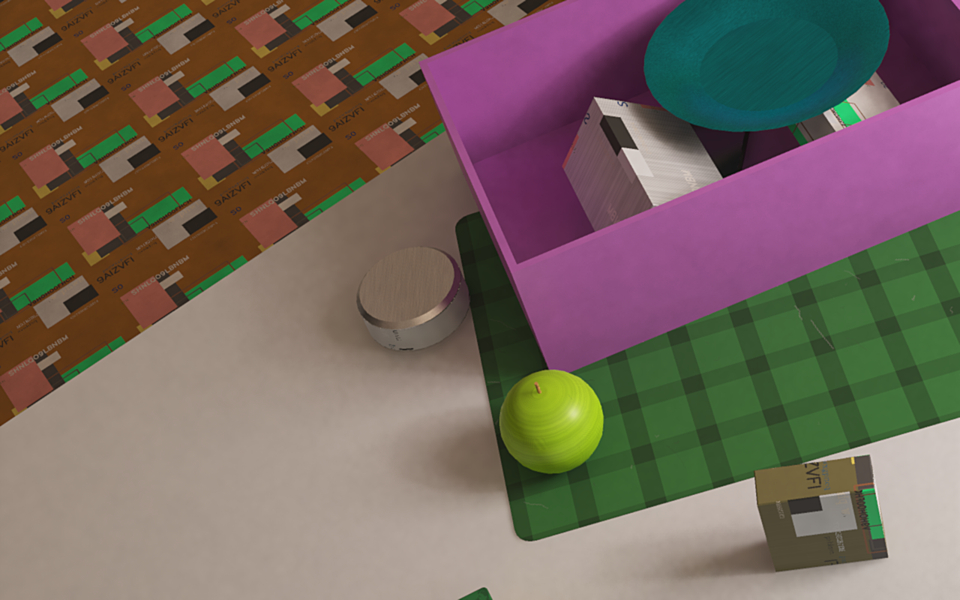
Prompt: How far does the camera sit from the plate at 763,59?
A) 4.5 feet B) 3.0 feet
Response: A

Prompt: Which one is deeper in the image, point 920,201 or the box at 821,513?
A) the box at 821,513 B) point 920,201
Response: B

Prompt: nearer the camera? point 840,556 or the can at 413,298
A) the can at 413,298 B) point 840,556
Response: B

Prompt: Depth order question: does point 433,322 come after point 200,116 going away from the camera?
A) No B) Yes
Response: A

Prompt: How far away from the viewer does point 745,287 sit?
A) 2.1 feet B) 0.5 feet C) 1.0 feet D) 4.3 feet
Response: D

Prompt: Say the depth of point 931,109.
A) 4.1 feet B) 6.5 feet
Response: A

